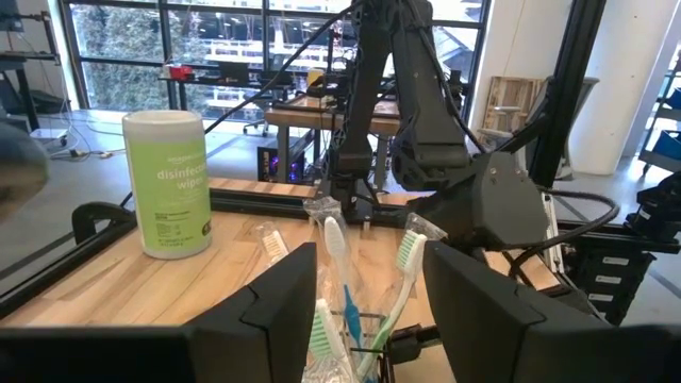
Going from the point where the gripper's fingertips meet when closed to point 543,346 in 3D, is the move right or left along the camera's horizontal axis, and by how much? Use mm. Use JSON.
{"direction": "right", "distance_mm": 21}

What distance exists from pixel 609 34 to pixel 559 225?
4019 mm

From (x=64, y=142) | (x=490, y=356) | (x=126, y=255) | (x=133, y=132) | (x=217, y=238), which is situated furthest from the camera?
(x=64, y=142)

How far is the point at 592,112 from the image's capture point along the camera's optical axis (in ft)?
12.298

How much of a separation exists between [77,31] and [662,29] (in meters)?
6.604

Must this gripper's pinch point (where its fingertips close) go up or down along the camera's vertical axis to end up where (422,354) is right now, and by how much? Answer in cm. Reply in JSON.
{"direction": "down", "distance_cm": 16.3}

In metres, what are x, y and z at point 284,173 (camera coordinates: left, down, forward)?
(0.363, -0.130, 2.157)

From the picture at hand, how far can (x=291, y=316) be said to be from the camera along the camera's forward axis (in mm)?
71

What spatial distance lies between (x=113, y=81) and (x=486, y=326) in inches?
220.04

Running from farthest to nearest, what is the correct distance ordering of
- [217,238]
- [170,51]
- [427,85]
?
[170,51] > [217,238] > [427,85]

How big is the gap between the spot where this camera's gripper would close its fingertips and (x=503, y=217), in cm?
18.8

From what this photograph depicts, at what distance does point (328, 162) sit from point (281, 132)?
143.0 cm

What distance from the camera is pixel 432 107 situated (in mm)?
361

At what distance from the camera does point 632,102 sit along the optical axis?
142.88 inches

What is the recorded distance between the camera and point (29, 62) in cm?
357.2

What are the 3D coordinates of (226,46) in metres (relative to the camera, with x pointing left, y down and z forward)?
(1.455, -1.854, 4.279)

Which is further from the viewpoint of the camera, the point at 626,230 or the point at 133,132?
the point at 626,230

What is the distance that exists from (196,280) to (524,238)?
42.5cm

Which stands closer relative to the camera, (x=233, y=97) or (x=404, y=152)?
(x=404, y=152)

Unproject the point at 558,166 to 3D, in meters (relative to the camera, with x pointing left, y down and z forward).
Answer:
(-0.389, -0.051, 0.618)

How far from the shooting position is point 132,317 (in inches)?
16.22

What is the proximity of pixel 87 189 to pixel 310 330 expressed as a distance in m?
3.464

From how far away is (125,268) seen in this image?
19.76 inches

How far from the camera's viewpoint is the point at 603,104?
145.65 inches

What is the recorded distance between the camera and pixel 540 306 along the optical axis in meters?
0.064

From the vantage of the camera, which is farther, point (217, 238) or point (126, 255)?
point (217, 238)

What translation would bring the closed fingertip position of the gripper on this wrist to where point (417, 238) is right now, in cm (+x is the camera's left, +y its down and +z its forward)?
(-4.0, 1.1, 12.3)
